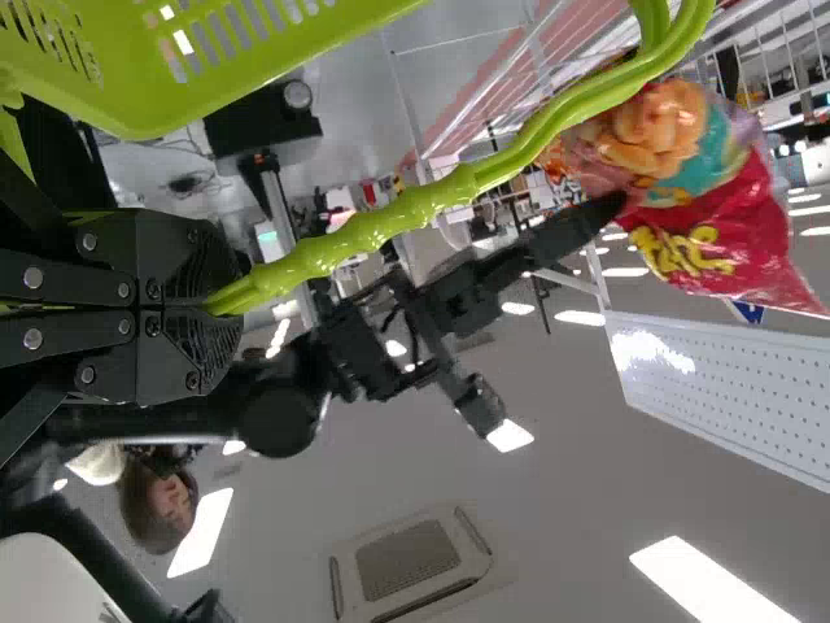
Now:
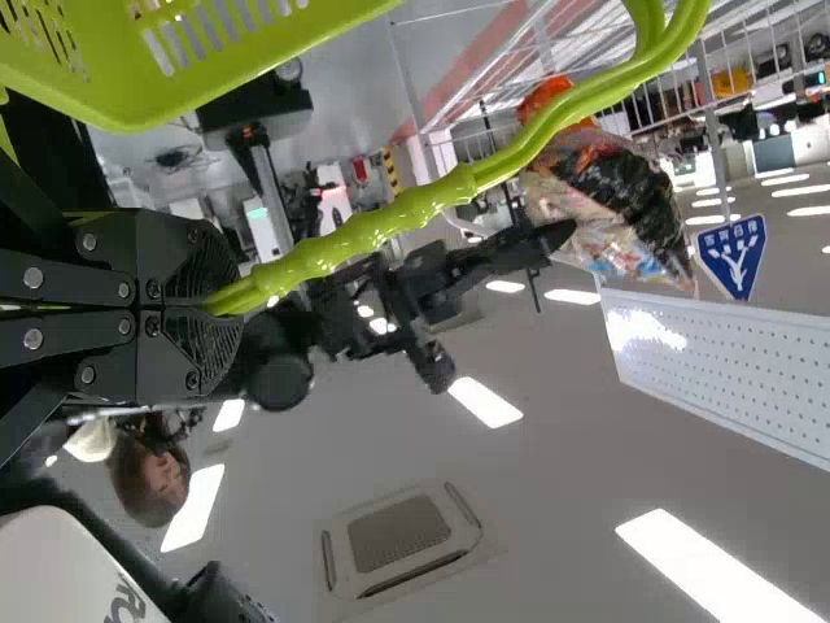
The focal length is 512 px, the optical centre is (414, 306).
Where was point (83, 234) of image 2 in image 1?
on the gripper
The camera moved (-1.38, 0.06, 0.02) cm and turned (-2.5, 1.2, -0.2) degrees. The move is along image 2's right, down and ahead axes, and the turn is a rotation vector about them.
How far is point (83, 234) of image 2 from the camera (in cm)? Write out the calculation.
In image 1: it moves with the camera, so can't triangulate
Depth by eye ≈ 15.0 cm
